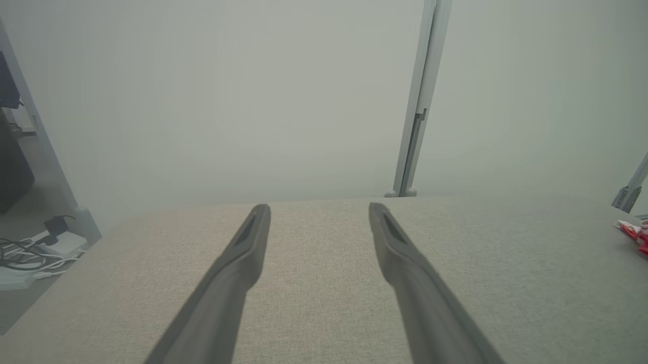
- Tell me the distance from the viewpoint to pixel (279, 247).
- About 36.3cm from the camera.
- Depth reading at pixel (128, 46)?
- 54.8cm or so.
- how far between pixel (138, 194) and pixel (368, 61)
- My estimate is 75.5cm.
- For this image, is pixel (415, 309) less than 10cm away from the camera? Answer yes or no.
- Yes
- Is the camera more than 40cm away from pixel (237, 126)? Answer yes or no.
- Yes
- distance from camera to pixel (138, 194)?
- Looks like 71.2cm.
